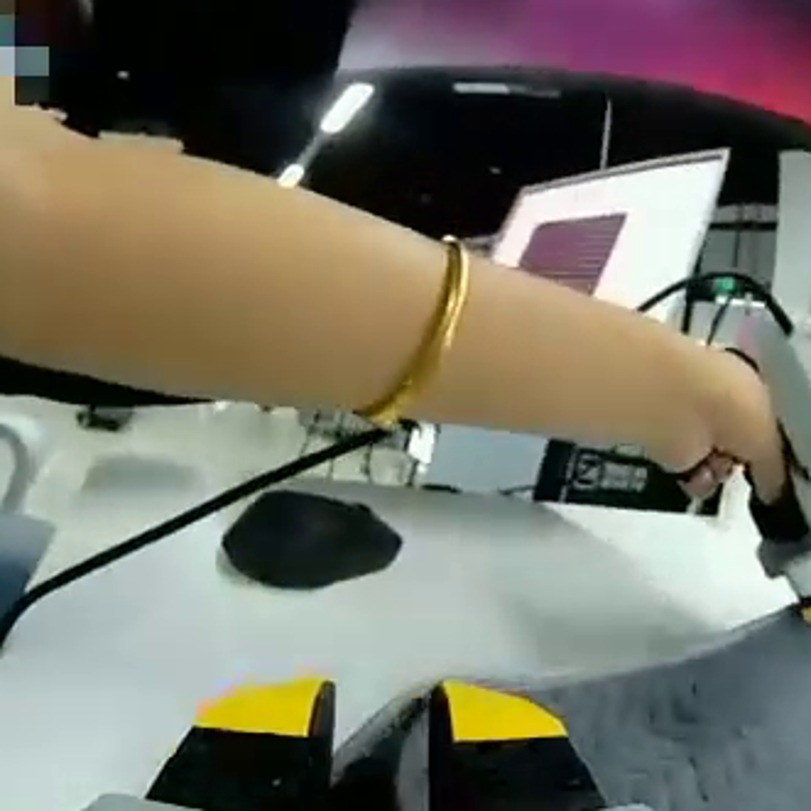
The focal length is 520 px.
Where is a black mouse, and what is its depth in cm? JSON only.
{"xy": [292, 540], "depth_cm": 25.2}
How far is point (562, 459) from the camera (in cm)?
58.3
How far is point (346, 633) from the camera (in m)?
0.211
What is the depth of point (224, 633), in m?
0.193
